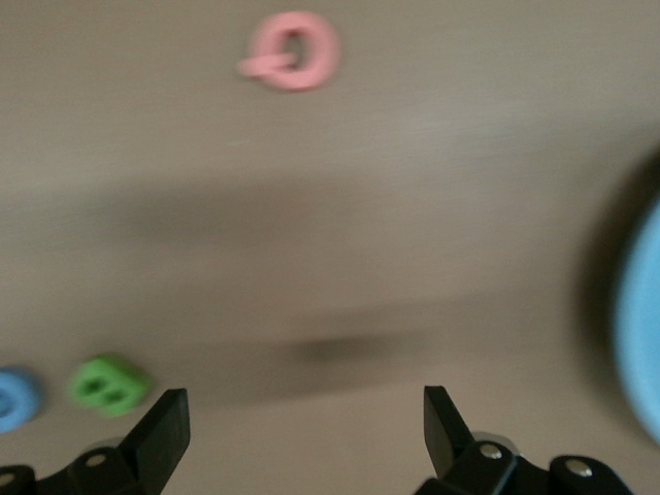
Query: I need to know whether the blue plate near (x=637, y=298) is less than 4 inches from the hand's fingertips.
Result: No
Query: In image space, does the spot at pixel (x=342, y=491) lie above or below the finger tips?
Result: Below
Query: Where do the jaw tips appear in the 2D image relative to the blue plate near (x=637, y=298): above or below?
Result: Below
